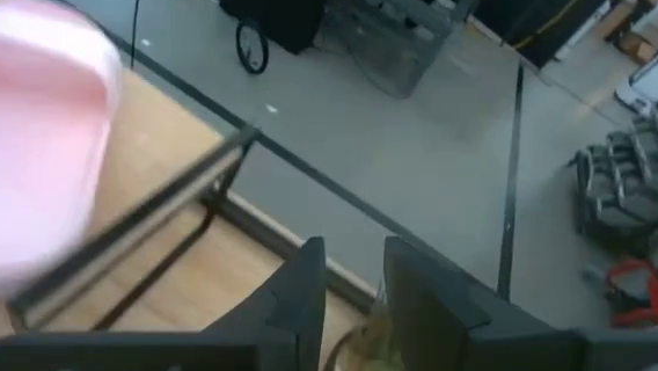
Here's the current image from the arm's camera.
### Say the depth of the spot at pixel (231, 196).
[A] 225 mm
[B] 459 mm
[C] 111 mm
[B] 459 mm

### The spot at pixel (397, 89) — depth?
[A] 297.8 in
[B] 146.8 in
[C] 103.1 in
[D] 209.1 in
[C] 103.1 in

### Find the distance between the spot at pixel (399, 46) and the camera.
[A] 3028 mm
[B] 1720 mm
[A] 3028 mm

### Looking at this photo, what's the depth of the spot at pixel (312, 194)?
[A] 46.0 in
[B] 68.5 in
[B] 68.5 in

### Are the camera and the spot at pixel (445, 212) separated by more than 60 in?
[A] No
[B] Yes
[B] Yes

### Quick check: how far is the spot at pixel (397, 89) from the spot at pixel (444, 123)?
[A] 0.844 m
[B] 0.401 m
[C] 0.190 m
[B] 0.401 m

